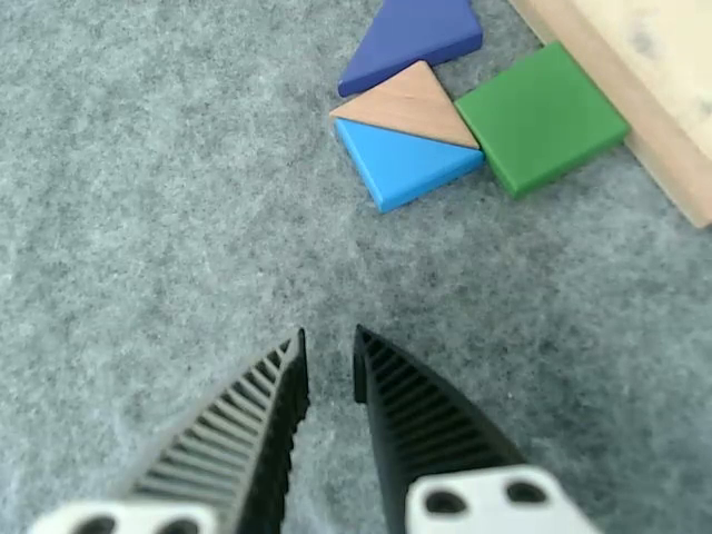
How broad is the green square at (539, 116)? 1.4 in
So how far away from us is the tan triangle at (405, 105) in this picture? 6.1 in
